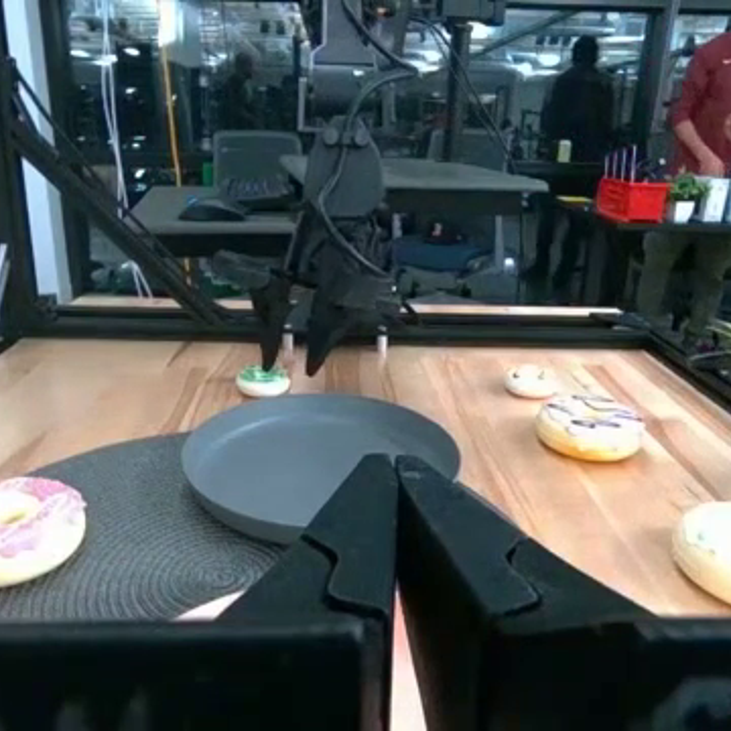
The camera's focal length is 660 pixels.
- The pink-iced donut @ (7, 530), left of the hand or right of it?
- left
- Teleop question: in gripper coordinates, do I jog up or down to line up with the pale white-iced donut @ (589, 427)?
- Go down.
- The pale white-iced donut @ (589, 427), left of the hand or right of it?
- right
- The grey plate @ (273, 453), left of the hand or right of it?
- left
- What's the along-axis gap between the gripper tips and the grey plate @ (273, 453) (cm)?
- Around 34.4 cm forward.
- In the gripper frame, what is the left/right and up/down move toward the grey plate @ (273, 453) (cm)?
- You'd move 5.7 cm left and 17.8 cm down.
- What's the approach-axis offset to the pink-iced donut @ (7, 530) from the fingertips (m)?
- That'd be 0.207 m.
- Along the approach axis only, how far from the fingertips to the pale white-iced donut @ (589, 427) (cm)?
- The pale white-iced donut @ (589, 427): 36.5 cm.
